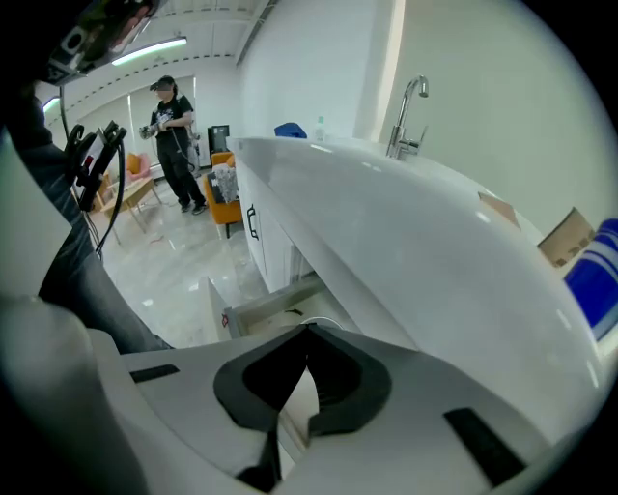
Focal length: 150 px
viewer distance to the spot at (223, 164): 180 cm
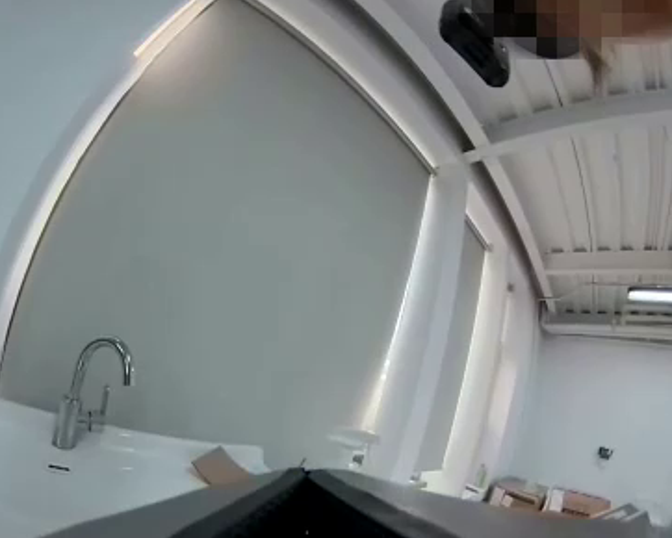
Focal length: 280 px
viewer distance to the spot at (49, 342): 51 cm
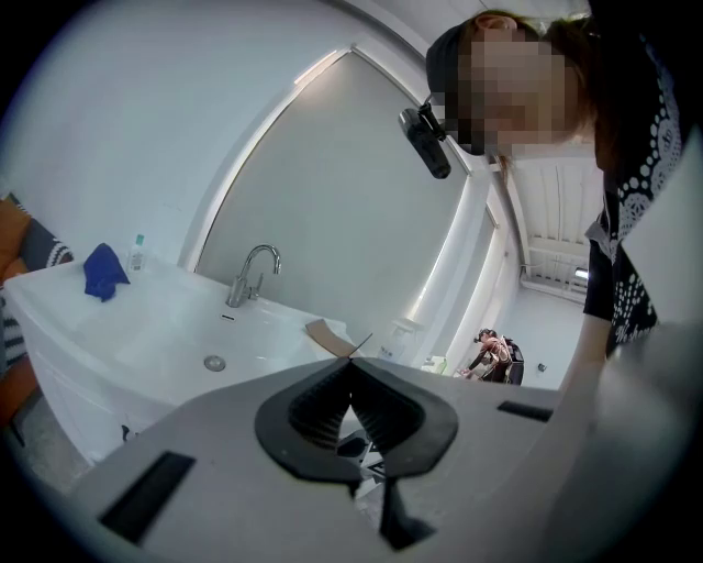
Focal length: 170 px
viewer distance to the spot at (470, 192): 136 cm
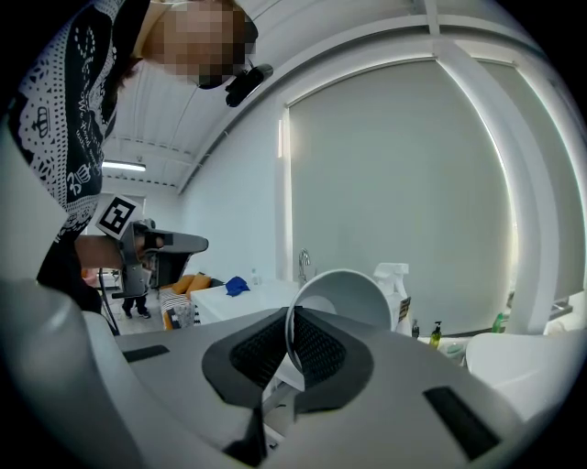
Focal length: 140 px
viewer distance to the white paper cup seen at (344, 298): 12 cm
